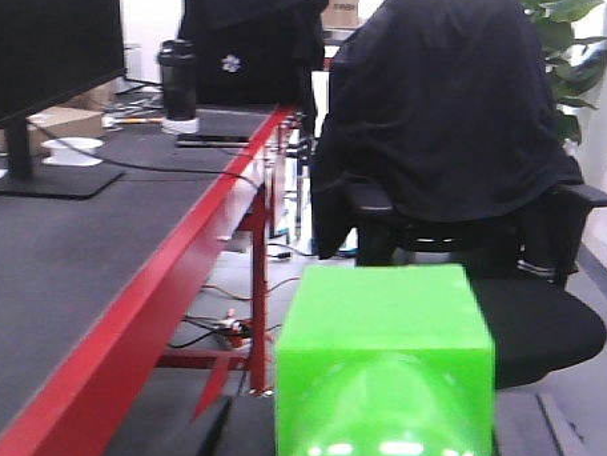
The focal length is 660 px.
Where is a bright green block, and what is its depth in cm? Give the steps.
Location: (385, 347)
Edges: (276, 432), (491, 432)
Size in the image = 491 - 276 = 215 px
True size: about 2.9 cm
Depth = focal length * true size / size in the image = 660 * 2.9 / 215 = 8.9 cm
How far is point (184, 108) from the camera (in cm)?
155.6
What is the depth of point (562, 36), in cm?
250.0
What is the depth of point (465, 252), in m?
1.763
